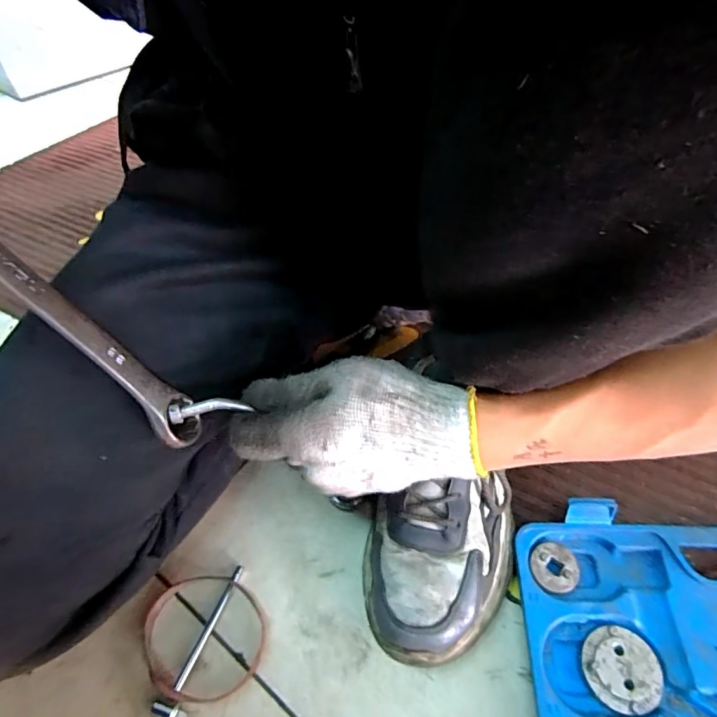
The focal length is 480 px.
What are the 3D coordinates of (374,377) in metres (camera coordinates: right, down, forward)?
(0.010, 0.011, 0.274)

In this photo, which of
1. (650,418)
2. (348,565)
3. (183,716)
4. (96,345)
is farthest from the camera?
(348,565)

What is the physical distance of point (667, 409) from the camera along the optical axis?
0.23 metres

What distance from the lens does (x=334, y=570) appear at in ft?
1.24

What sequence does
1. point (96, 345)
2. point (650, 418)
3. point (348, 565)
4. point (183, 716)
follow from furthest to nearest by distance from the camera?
point (348, 565), point (183, 716), point (96, 345), point (650, 418)

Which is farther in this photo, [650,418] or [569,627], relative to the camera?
[569,627]

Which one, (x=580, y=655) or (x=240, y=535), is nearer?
(x=580, y=655)

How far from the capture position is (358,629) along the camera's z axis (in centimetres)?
34.9

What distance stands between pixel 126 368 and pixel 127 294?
0.07 meters

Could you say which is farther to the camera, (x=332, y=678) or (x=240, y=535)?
(x=240, y=535)

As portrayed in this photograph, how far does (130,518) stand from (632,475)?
399mm

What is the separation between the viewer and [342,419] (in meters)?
0.26

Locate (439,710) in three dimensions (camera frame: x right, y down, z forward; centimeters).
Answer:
(5.4, 23.3, 30.9)

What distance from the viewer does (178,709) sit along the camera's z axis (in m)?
0.31

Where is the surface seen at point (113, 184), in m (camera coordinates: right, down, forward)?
(-0.423, -0.300, 0.866)

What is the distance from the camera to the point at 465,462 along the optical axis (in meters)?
0.27

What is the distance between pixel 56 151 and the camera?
2.989 ft

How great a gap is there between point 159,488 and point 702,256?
303 mm

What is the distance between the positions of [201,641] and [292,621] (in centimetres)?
6.5

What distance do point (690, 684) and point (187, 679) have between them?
1.095 feet

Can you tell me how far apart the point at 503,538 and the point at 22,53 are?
126.0 centimetres

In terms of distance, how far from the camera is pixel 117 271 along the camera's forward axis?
33.3 cm

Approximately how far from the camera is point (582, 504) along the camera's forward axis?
35.3cm
